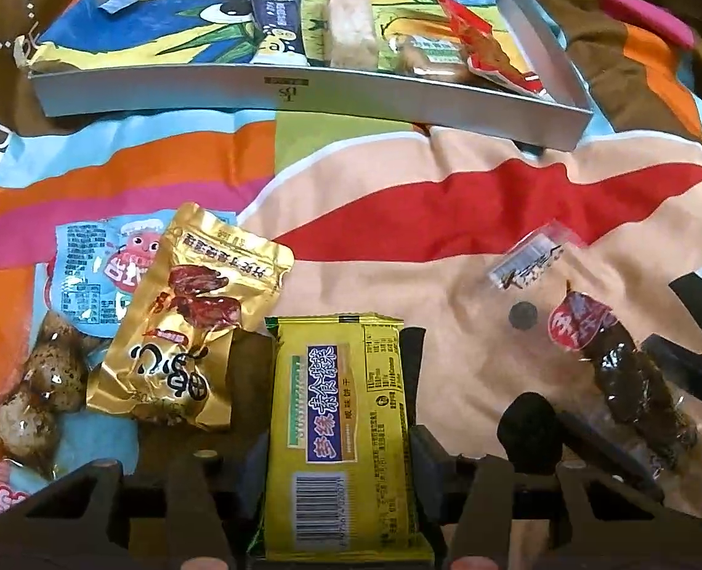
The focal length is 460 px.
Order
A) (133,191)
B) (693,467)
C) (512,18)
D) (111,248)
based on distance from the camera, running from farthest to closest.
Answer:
1. (512,18)
2. (133,191)
3. (111,248)
4. (693,467)

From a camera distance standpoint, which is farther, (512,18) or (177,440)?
(512,18)

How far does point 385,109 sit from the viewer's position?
252 mm

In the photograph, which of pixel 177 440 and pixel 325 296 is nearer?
pixel 177 440

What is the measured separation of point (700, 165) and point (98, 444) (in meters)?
0.367

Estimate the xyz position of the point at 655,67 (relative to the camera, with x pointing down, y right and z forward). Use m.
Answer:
(-0.197, 0.265, 0.304)

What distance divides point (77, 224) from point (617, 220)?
28.1 centimetres

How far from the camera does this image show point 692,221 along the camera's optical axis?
0.205 meters

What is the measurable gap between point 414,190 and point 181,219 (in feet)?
0.388

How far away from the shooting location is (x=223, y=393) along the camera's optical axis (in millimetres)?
188

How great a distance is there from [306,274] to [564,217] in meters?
0.143

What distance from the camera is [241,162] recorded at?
24.0 cm

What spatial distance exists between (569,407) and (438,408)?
0.057 metres

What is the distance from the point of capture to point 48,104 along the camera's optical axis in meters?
0.235

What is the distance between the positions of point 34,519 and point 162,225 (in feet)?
0.546

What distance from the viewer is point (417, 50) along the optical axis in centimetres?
25.6

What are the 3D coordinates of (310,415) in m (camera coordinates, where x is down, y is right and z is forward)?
(0.042, -0.013, 0.146)

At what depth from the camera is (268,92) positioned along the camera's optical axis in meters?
0.243

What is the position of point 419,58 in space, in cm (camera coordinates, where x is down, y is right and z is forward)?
(-13.7, 4.1, 25.3)

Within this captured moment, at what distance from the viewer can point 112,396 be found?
0.558ft

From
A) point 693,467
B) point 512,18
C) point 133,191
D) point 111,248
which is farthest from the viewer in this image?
point 512,18

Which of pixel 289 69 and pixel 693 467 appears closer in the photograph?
pixel 693 467

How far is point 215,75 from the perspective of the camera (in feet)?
0.754
